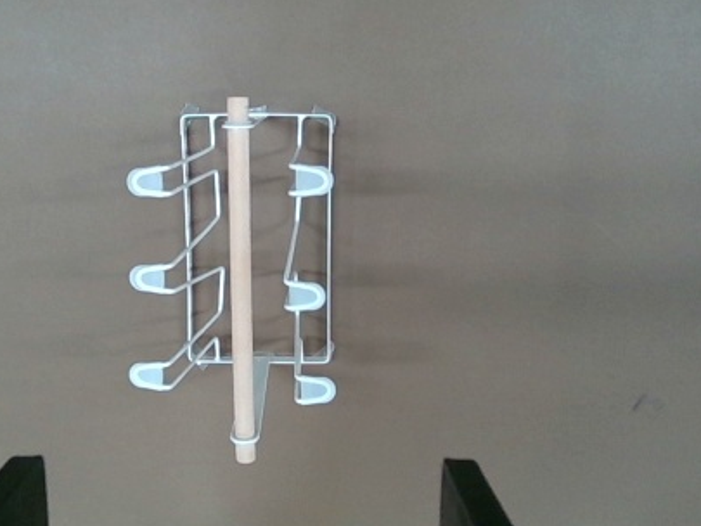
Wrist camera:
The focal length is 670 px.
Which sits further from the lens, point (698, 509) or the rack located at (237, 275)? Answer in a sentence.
Seen from the camera, of the rack located at (237, 275) and point (698, 509) the further one is point (698, 509).
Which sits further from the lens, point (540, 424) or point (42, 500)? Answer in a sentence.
Seen from the camera, of point (42, 500) and point (540, 424) the further one is point (540, 424).
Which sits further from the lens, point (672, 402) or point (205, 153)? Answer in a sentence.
Seen from the camera, of point (205, 153) and point (672, 402) the further one is point (672, 402).
